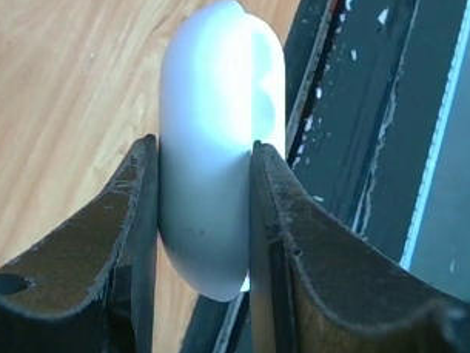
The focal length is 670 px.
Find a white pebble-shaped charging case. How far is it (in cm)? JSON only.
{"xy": [222, 67], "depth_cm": 13.9}
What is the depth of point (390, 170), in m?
0.49
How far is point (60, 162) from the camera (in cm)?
35.7
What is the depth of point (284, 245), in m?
0.09
